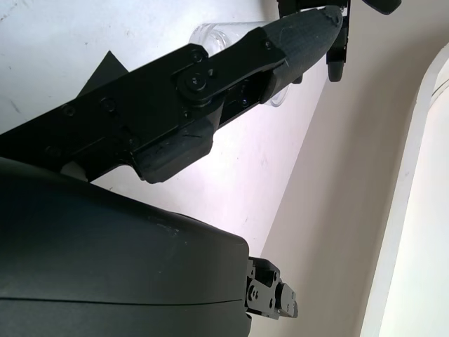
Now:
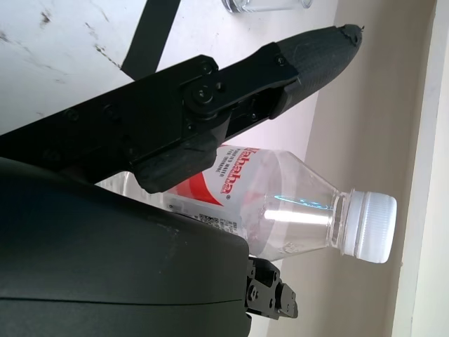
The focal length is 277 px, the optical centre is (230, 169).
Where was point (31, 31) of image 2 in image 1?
out of view
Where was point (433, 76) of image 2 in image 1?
[408, 162]
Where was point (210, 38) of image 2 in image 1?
hidden
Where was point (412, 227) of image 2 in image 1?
[372, 317]
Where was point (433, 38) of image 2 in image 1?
[411, 127]
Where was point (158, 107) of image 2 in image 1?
on the gripper
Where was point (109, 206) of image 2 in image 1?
on the gripper
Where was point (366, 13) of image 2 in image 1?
[352, 89]
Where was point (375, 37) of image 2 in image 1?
[358, 113]
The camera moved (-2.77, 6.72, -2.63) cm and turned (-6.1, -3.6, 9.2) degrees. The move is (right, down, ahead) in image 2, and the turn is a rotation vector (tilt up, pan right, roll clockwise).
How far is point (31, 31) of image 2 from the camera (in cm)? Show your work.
In image 1: out of view, so can't triangulate
Depth: about 14.1 cm
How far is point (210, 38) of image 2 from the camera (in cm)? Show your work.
In image 1: hidden, so can't triangulate
Depth: about 28.0 cm
